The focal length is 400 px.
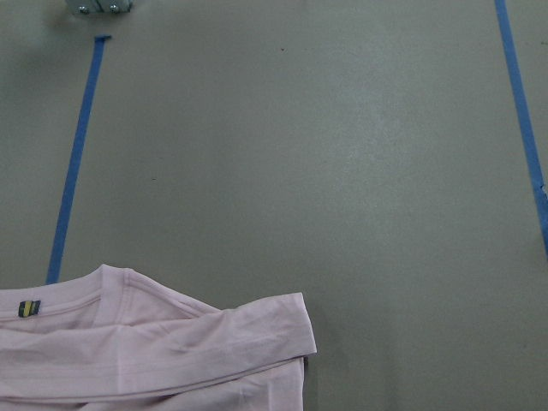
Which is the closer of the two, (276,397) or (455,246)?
(276,397)

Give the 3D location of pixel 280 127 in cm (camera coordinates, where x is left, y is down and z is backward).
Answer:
(-0.5, -7.0, -35.9)

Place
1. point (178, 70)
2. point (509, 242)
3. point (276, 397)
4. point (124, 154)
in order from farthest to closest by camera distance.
point (178, 70)
point (124, 154)
point (509, 242)
point (276, 397)

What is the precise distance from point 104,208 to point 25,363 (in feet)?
0.43

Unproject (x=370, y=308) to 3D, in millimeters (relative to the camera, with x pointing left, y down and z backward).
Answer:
(-72, 79, -301)

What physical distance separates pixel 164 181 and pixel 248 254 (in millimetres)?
100

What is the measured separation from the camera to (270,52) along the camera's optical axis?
389 millimetres

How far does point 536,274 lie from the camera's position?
30.3 centimetres

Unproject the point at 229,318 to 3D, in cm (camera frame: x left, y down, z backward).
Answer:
(3.4, 8.7, -30.0)

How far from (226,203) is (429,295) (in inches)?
6.97

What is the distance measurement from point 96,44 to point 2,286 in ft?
0.81

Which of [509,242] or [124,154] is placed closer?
[509,242]

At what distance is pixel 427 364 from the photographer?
28.5cm

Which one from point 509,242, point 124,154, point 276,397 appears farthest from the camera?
point 124,154

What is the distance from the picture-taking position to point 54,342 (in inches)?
11.96

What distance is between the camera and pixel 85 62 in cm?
39.7

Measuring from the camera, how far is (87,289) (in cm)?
31.7

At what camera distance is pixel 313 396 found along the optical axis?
11.11 inches

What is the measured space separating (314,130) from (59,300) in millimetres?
255

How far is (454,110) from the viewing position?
0.36 metres

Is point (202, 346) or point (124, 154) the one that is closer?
point (202, 346)

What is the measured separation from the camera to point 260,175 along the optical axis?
0.34 m

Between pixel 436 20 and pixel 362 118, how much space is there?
5.39 inches
